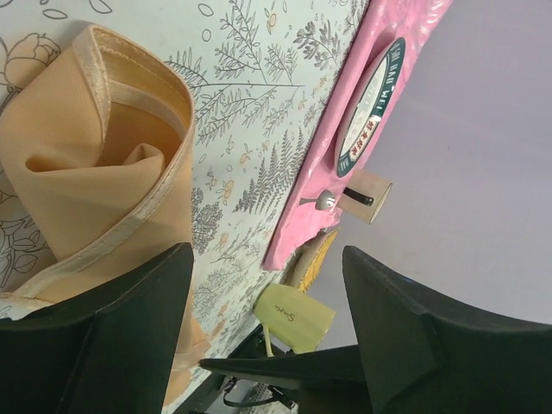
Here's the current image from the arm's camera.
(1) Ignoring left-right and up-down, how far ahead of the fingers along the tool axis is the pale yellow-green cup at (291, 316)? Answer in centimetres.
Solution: 11.6
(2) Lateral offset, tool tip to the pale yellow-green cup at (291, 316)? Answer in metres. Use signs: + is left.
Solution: -0.034
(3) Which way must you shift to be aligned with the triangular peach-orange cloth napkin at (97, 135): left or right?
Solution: left
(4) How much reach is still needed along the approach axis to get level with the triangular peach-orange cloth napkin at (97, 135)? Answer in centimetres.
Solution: 1.5
